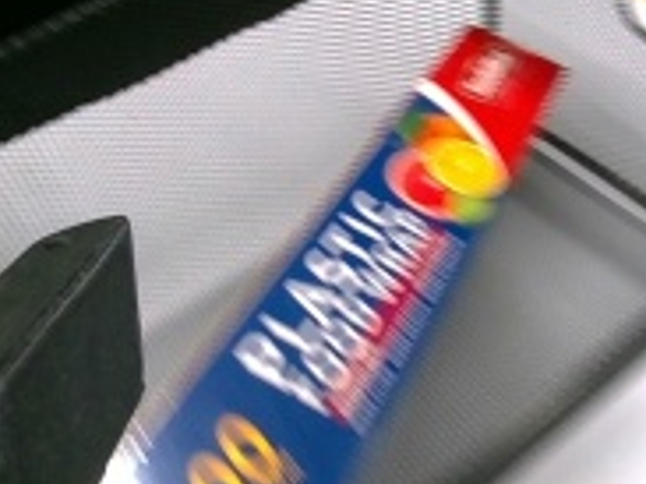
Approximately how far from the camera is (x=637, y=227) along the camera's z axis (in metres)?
0.362

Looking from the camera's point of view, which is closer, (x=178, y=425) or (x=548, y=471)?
(x=178, y=425)

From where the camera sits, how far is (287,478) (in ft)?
0.654

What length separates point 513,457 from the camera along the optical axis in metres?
0.287

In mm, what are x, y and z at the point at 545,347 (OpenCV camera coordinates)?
(96, 45, 328)

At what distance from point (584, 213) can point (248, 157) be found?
0.183m

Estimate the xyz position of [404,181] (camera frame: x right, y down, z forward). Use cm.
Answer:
(3.0, -2.2, 27.6)

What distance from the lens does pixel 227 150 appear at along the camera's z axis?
1.435ft

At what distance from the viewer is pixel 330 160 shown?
1.390ft

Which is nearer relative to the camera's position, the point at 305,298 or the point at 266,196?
the point at 305,298

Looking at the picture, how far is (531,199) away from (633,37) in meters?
0.093

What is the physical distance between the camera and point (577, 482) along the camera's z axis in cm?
29.2

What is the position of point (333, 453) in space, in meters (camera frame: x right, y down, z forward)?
(0.003, 0.056, 0.205)

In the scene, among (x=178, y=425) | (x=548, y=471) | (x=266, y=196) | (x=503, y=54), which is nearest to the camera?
(x=178, y=425)

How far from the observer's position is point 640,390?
0.311m

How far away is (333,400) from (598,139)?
0.217 metres

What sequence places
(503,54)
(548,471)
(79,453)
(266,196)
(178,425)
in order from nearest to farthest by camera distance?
(79,453) → (178,425) → (548,471) → (503,54) → (266,196)

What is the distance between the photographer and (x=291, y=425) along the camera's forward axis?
20.8 centimetres

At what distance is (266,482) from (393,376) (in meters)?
0.048

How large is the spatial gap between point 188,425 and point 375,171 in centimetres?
11.6

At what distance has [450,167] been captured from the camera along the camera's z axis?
28.6 centimetres

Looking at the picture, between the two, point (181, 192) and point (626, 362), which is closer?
point (626, 362)
